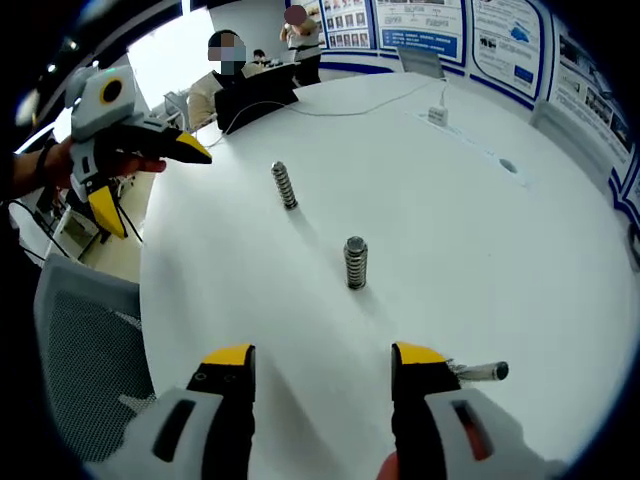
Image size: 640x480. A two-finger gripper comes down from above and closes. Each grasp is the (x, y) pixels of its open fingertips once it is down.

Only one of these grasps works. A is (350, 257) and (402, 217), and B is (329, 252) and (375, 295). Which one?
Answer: B

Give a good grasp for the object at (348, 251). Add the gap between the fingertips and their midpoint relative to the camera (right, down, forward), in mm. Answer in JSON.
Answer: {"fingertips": [[335, 241], [382, 297]], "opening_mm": 59, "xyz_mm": [24, 14, 152]}

